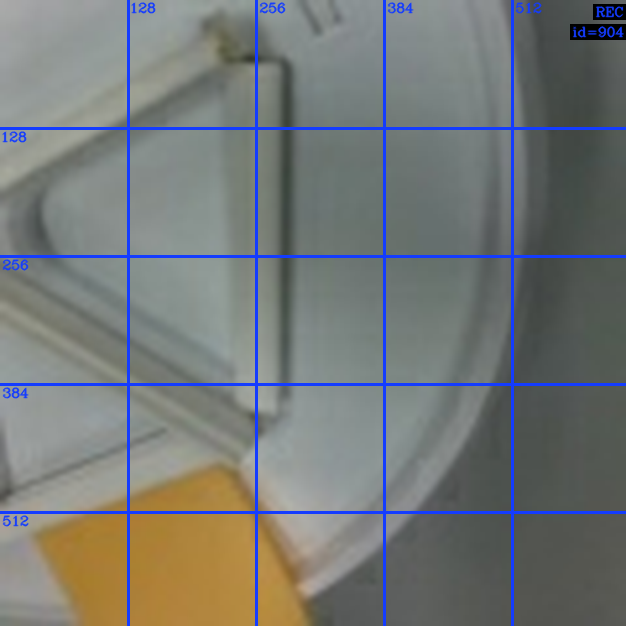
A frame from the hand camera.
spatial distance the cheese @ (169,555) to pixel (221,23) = 136 mm.
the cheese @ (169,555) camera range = 213 mm.
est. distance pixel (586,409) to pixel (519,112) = 105 mm.
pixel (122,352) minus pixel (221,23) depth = 28 mm.
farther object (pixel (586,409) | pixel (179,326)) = Pixel (586,409).
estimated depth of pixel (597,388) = 222 mm.
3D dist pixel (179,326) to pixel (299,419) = 38 mm.
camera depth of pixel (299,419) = 198 mm.
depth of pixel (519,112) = 150 mm.
